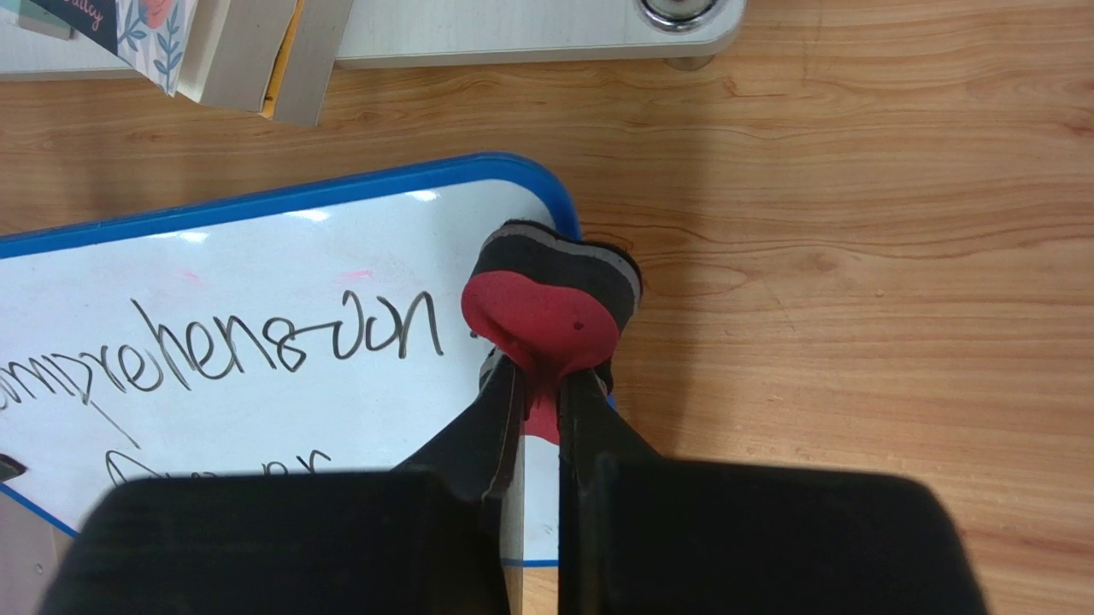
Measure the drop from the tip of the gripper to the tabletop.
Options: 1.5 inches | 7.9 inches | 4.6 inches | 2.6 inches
4.6 inches

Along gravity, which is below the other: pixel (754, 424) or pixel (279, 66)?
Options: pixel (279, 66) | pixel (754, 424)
pixel (754, 424)

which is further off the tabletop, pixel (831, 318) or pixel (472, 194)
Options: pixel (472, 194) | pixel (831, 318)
pixel (472, 194)

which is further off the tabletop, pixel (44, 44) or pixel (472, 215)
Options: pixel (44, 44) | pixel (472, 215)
pixel (472, 215)

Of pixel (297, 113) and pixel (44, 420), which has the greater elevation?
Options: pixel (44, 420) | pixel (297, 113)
pixel (44, 420)

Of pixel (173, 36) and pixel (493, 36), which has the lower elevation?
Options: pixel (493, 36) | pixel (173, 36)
pixel (493, 36)

